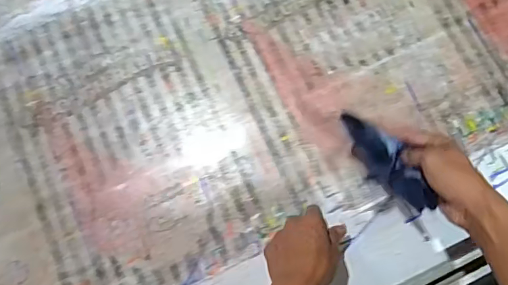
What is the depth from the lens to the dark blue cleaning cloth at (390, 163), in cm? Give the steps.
Edge pixels: (342, 112), (434, 209)
Real size across the view ≈ 16.8 cm
Apparent size = √((434 - 342)² + (209 - 112)²) = 134 px
Focal length ≈ 440 px
Depth = focal length · real size / apparent size = 440 · 16.8 / 134 = 55.2 cm
